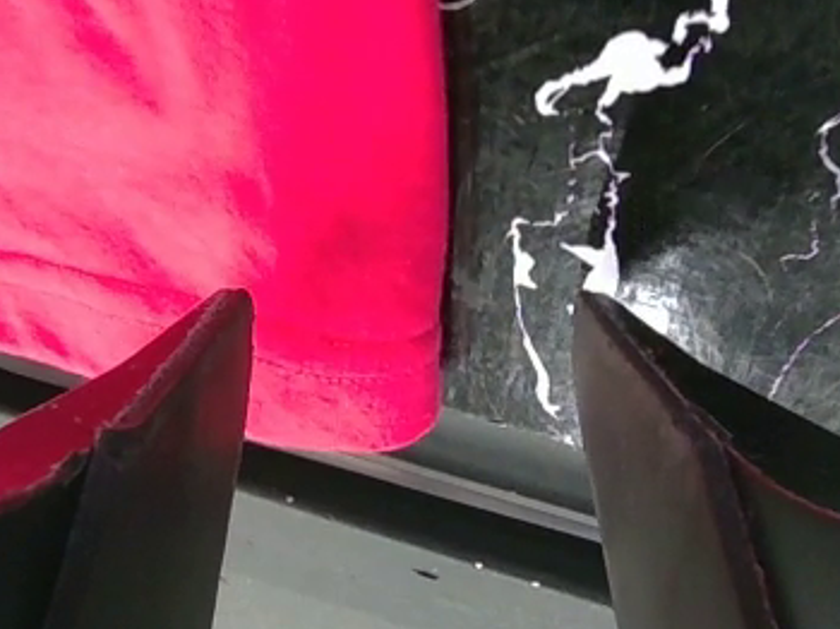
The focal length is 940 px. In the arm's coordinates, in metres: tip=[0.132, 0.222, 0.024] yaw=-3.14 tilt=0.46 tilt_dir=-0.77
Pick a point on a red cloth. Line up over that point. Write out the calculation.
Red cloth: at (39, 3)
Spot straight below the gripper: (427, 283)
Error right in the image ≈ -0.066 m
Error up in the image ≈ 0.042 m
Image right, in the arm's axes = (cos(yaw), sin(yaw)) = (cos(-3.14), sin(-3.14)) = (-1.000, -0.002)
Image up, in the arm's axes = (-sin(yaw), cos(yaw)) = (0.002, -1.000)
Move = error right · image right + error up · image up = -0.066 · (-1.000, -0.002) + 0.042 · (0.002, -1.000) = (0.066, -0.042) m
Target = tip + move = (0.132, 0.222) + (0.066, -0.042) = (0.198, 0.180) m
Distance to move = √(0.066² + (-0.042)²) = 0.078 m
Lined up to begin with (within 0.02 m)? 0.078 ≥ 0.02, so no
